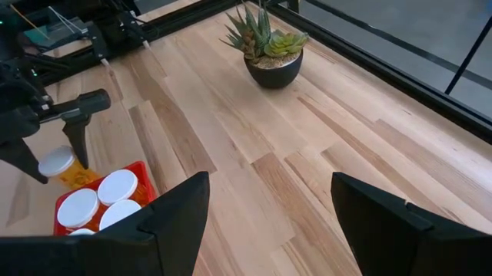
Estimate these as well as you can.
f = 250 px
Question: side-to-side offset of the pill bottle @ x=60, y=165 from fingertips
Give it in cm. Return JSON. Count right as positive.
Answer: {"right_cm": -26.5}

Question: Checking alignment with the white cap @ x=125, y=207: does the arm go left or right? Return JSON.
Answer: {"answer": "left"}

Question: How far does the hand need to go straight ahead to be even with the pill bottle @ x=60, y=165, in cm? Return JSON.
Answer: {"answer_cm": 19.9}

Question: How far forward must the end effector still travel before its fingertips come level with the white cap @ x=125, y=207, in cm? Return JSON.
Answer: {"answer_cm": 13.2}

